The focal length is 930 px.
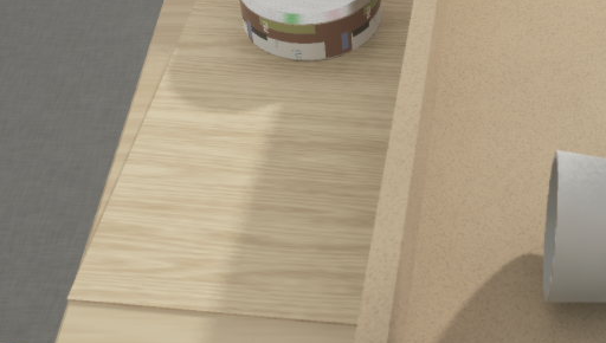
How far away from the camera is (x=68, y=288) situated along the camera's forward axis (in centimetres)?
141.8

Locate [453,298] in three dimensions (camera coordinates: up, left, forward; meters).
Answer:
(-0.058, -0.069, 0.423)

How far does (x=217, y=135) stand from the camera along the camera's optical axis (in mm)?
512

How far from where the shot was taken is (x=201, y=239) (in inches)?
18.22

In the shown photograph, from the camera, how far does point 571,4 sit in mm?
564

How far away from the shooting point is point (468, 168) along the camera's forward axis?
47.7 cm

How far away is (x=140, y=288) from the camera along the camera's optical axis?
0.45 m

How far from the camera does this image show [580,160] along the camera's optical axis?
0.39 meters

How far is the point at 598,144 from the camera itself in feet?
1.58

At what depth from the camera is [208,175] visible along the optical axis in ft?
1.61

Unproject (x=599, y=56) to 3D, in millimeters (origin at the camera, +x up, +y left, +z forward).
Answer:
(67, -172, 529)

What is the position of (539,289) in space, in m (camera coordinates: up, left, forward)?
(-0.054, -0.108, 0.422)
